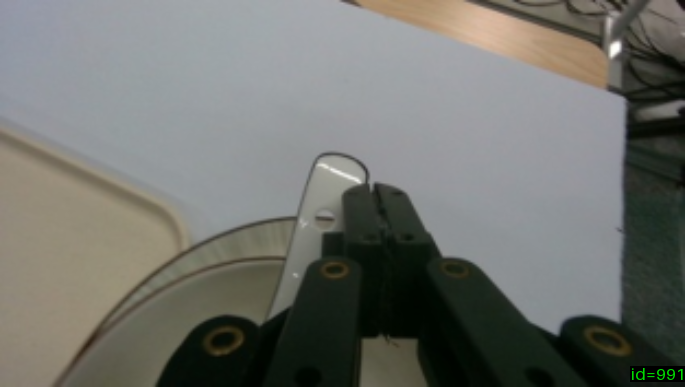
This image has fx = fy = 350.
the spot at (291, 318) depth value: 59 mm
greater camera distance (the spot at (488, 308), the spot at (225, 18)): The spot at (225, 18)
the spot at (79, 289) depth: 167 mm
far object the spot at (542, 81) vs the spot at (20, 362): The spot at (542, 81)
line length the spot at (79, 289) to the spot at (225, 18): 220 mm
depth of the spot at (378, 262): 82 mm
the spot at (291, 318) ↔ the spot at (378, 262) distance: 29 mm
